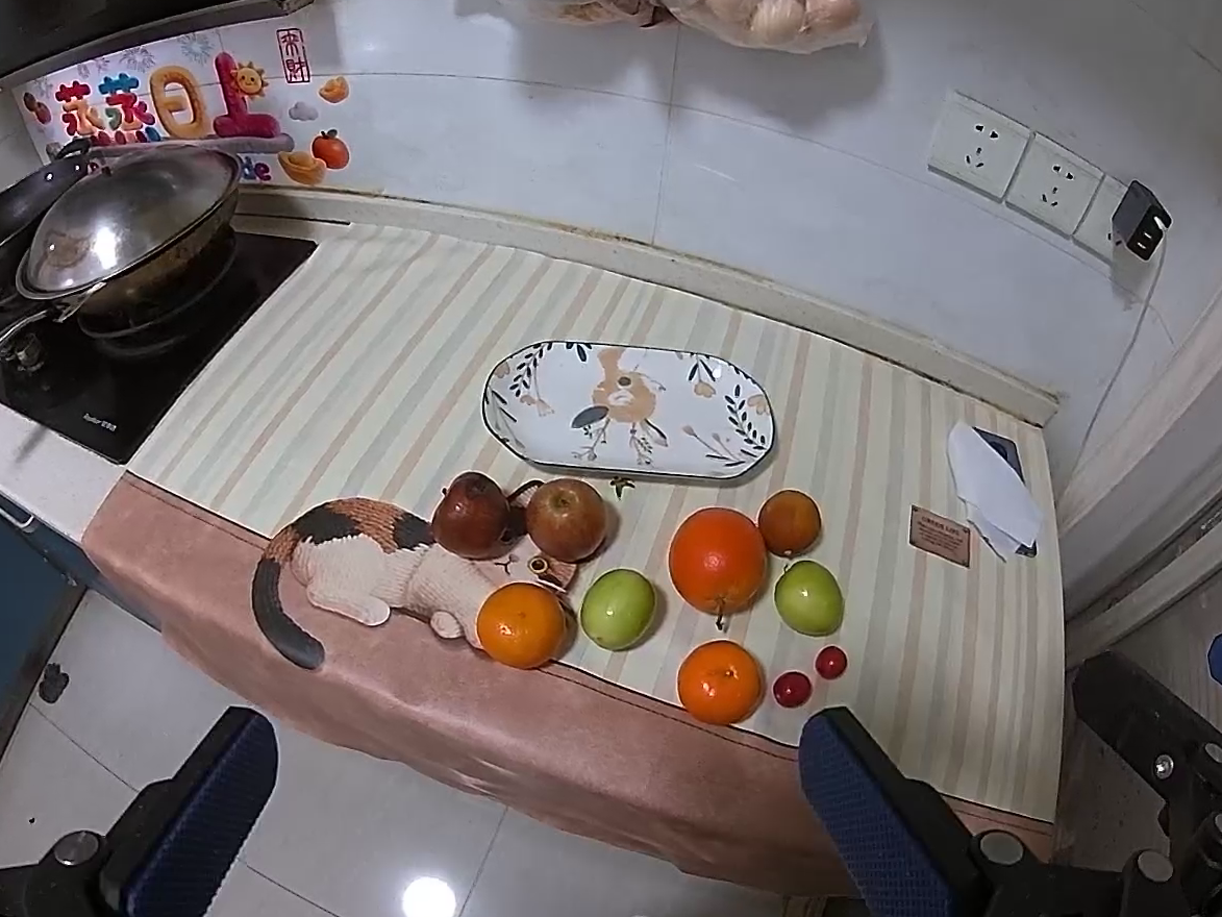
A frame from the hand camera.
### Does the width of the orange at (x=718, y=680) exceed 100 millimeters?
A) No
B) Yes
A

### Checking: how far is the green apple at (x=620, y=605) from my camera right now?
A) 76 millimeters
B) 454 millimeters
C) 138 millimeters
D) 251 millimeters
B

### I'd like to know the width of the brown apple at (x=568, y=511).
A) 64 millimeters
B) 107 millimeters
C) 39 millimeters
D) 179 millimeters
A

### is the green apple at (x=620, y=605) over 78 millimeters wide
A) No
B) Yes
A

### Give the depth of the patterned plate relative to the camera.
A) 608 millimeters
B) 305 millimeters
A

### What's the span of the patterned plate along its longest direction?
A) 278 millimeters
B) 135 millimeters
A

